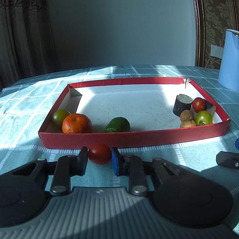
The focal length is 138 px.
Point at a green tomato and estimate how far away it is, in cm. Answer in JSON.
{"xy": [203, 118], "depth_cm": 17.7}
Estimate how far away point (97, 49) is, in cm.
107.0
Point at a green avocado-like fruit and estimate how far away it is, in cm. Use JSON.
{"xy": [117, 125], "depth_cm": 18.3}
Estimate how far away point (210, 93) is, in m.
0.292
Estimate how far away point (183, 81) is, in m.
0.305
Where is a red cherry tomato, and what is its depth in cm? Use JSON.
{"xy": [99, 154], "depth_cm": 13.6}
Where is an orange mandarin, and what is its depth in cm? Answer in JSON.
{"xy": [76, 123], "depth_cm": 18.8}
